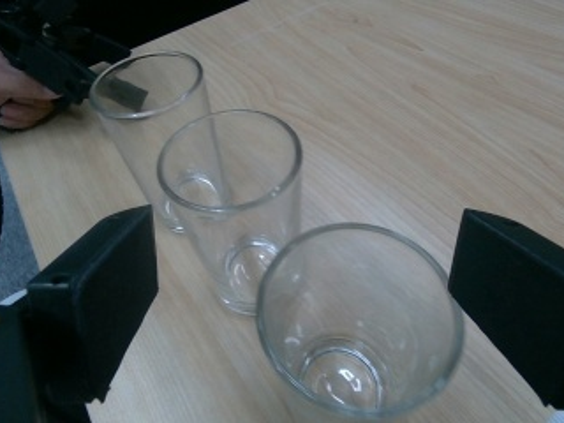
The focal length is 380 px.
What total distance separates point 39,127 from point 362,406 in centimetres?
37.7

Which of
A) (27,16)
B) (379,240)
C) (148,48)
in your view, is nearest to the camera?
(379,240)

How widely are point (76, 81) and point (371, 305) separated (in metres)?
0.288

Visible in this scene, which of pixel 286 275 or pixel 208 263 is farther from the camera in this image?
pixel 208 263

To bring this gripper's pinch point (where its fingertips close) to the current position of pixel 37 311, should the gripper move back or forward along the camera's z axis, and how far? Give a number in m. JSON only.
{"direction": "back", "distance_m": 0.051}

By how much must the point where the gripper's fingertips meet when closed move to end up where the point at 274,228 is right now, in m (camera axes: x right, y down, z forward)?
(-0.007, -0.001, 0.050)

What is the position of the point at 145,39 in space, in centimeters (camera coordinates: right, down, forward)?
(-19.9, -25.0, 54.7)

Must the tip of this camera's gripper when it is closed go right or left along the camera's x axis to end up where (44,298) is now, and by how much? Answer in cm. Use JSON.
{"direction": "left", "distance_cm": 4.3}

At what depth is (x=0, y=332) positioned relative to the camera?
56 millimetres

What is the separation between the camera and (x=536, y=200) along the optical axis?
0.273 metres

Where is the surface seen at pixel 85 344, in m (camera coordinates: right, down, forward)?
(-0.034, 0.023, 0.064)

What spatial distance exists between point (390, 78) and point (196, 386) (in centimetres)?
31.8

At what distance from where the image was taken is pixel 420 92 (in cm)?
35.6

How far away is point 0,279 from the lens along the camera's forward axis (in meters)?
1.022

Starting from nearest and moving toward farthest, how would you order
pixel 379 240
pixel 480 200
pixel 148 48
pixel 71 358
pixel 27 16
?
pixel 71 358 < pixel 379 240 < pixel 480 200 < pixel 27 16 < pixel 148 48

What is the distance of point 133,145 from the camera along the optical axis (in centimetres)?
20.3

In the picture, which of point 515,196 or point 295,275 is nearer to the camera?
point 295,275

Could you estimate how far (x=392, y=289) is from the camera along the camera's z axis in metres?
0.148

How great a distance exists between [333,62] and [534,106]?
0.185 meters

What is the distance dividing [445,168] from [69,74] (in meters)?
0.308

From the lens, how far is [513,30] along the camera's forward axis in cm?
41.0

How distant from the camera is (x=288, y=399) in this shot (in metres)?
0.203

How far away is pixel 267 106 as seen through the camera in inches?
14.16

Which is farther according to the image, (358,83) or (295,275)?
(358,83)

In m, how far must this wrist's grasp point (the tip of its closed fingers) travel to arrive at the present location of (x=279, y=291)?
0.029

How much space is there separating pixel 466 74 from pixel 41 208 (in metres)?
0.397

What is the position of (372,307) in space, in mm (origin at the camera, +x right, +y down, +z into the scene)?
(39, 41, 165)
